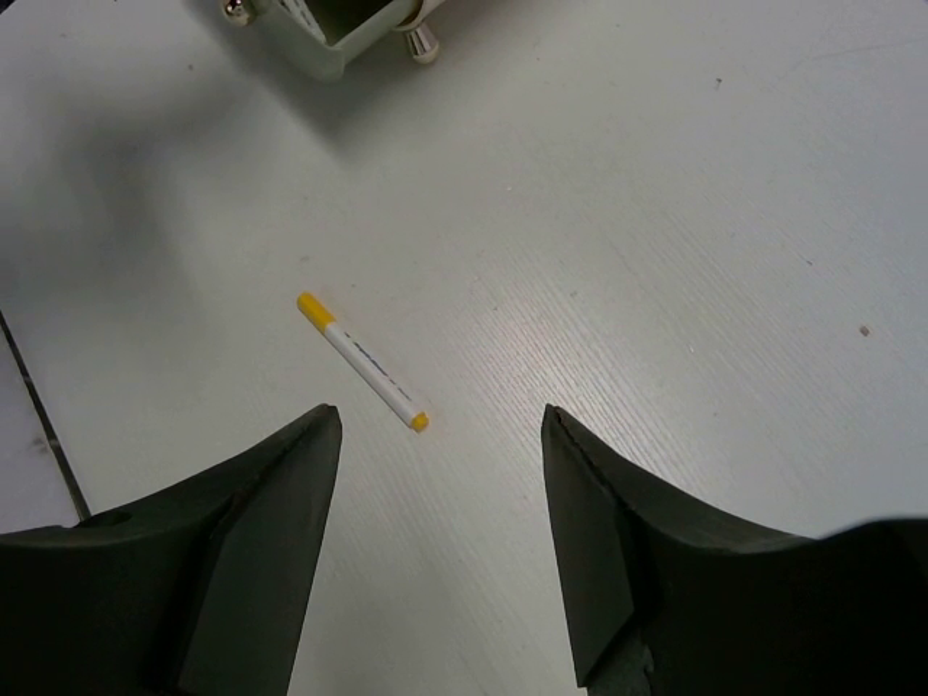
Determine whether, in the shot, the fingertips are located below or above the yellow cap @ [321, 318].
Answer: below
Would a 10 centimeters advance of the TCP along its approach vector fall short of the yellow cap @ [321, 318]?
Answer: yes
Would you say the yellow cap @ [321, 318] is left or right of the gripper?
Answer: left
